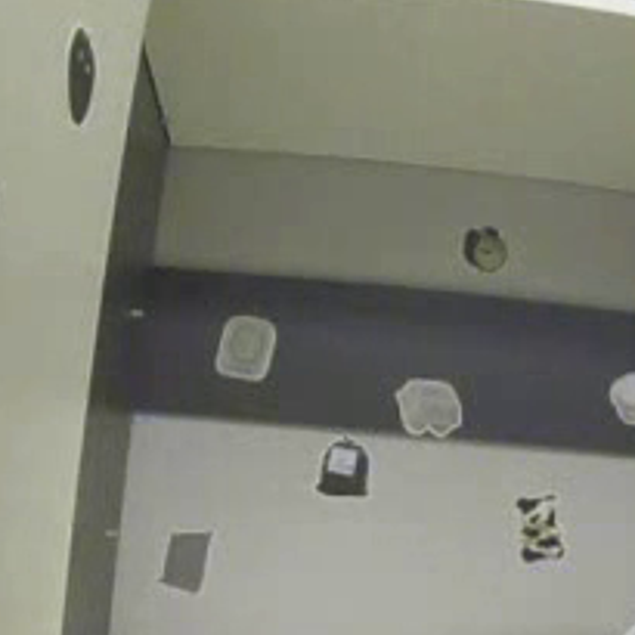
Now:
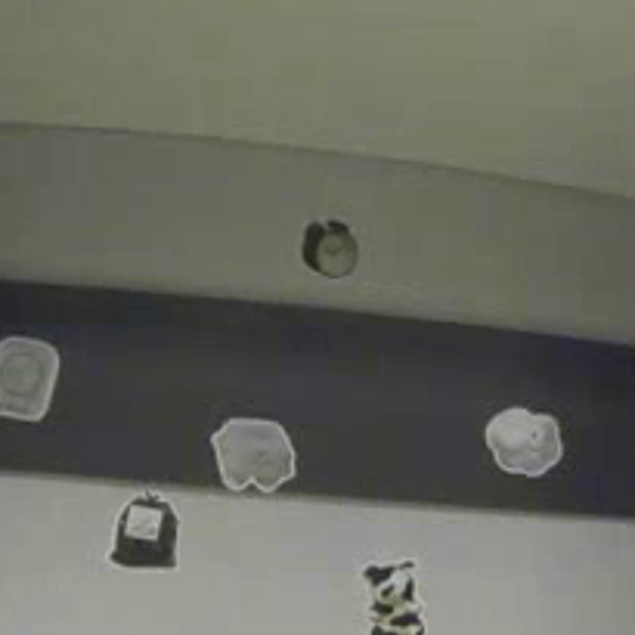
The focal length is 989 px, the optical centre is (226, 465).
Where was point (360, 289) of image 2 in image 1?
[509, 280]
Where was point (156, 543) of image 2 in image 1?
[352, 478]
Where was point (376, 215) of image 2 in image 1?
[520, 222]
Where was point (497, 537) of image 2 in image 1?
[622, 477]
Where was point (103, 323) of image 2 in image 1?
[309, 306]
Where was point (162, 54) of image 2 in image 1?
[360, 99]
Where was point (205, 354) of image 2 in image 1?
[389, 330]
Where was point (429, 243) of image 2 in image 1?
[561, 246]
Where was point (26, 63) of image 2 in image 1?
[253, 104]
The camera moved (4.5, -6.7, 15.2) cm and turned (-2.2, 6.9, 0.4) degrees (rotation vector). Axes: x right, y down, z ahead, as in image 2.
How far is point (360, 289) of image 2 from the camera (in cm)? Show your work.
Same point in image 1: (509, 280)
Lens distortion: too large to triangulate
Estimated depth ≈ 56.9 cm
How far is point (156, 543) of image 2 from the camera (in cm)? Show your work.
Same point in image 1: (352, 478)
Lens distortion: too large to triangulate
Estimated depth ≈ 54.5 cm
